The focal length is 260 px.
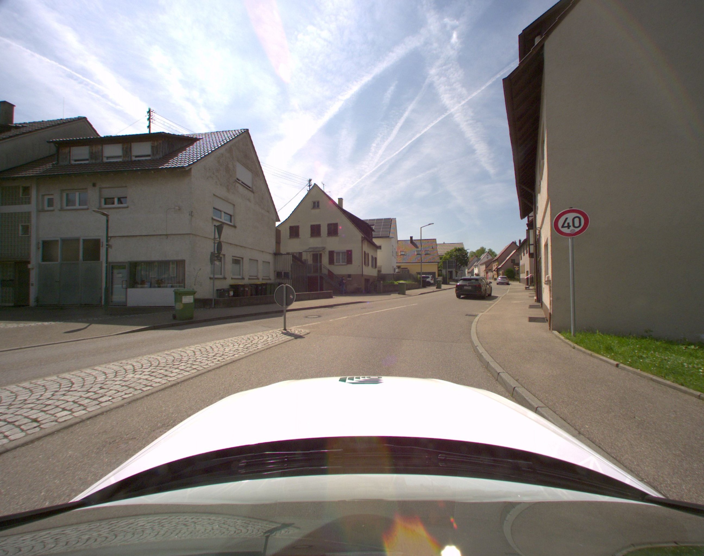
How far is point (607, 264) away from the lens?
5.79 m

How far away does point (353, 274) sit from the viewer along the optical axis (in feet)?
80.9

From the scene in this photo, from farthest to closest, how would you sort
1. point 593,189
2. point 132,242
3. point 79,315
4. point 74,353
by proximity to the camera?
point 132,242 > point 79,315 > point 593,189 > point 74,353

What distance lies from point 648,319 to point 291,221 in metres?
25.2

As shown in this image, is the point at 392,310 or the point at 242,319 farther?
the point at 392,310

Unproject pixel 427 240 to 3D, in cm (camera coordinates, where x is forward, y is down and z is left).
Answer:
(5093, -692, -1355)

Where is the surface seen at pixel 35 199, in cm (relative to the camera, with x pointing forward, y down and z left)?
(1297, -373, 1584)

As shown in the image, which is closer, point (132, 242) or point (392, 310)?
point (392, 310)

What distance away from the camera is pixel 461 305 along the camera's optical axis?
13.2 m

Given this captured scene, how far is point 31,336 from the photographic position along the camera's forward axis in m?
6.76

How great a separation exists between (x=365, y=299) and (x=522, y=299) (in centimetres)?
939

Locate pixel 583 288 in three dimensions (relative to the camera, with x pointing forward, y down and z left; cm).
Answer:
(599, 28, -515)

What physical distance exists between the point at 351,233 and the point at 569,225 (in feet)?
65.8

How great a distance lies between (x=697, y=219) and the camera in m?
5.11

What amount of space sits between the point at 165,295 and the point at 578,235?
1512 cm

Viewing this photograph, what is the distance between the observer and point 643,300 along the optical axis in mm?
5496

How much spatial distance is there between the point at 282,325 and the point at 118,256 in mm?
10395

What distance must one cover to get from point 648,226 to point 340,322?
7757mm

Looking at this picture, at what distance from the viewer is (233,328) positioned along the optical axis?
7865 mm

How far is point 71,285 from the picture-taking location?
1284 centimetres

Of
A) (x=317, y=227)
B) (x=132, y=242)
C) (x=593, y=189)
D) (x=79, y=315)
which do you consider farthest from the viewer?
(x=317, y=227)

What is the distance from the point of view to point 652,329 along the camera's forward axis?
17.8 ft

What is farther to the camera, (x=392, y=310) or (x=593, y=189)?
(x=392, y=310)
